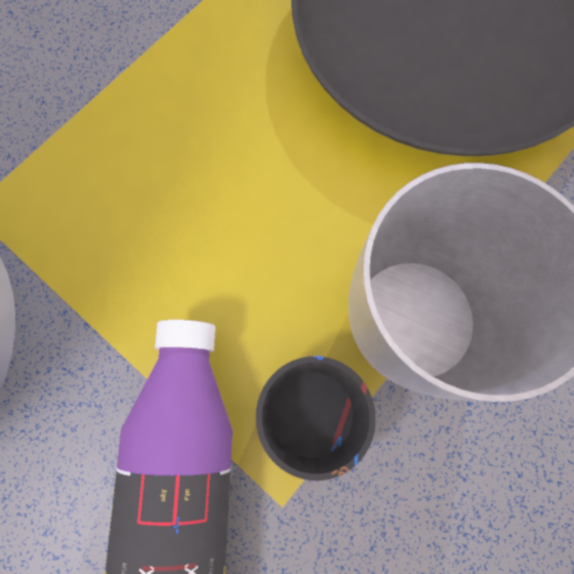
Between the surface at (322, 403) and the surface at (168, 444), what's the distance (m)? 0.090
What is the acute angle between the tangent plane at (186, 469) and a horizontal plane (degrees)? 23
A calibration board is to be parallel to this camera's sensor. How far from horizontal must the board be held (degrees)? 14
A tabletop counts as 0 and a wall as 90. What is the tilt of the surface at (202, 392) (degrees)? 48
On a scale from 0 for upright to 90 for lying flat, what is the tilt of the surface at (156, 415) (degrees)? 64
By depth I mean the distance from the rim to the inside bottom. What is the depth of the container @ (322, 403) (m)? 0.036
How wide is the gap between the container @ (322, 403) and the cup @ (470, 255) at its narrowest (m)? 0.008
